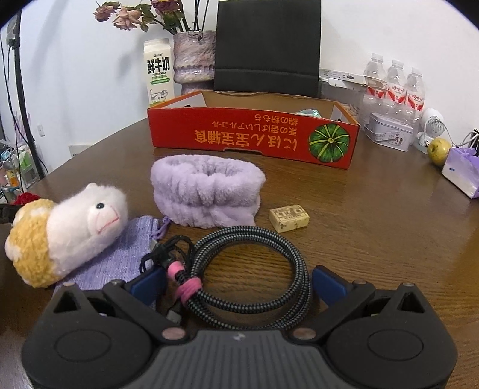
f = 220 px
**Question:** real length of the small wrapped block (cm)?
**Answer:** 3.5

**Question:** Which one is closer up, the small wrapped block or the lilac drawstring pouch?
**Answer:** lilac drawstring pouch

